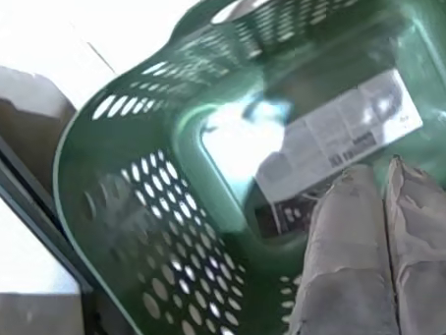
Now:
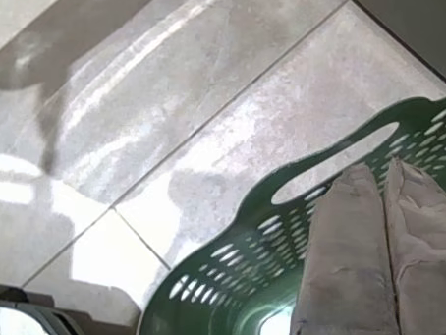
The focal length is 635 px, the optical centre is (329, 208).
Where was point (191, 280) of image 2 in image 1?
[120, 97]
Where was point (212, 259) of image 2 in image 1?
[144, 76]
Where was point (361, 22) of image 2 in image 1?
out of view
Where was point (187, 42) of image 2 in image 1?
out of view
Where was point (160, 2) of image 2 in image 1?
out of view
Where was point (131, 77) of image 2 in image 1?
out of view
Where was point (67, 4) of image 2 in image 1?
out of view
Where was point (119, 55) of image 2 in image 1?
out of view
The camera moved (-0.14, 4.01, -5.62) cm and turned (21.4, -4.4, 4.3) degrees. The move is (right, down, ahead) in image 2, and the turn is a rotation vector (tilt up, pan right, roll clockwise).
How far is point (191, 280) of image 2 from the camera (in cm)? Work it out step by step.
In image 1: (120, 97)
Lens distortion: small
Without the rotation = (120, 97) rotated by (-21.4, 4.4, -4.3) degrees = (173, 351)
Shift in y = 351 - 280 = 71 px
Pixels from centre = 351 - 208 = 143 px
Depth = (focal length * move down - pixels from centre * move ahead) / shift = (635 * 4.01 - 143 * (-5.62)) / 71 = (2546.35 - (-803.66)) / 71 = 3350.01 / 71 = 47.2 cm
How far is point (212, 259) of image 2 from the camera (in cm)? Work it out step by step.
In image 1: (144, 76)
Lens distortion: small
Without the rotation = (144, 76) rotated by (-21.4, 4.4, -4.3) degrees = (197, 328)
Shift in y = 328 - 259 = 69 px
Pixels from centre = 328 - 208 = 120 px
Depth = (focal length * move down - pixels from centre * move ahead) / shift = (635 * 4.01 - 120 * (-5.62)) / 69 = (2546.35 - (-674.4)) / 69 = 3220.75 / 69 = 46.7 cm
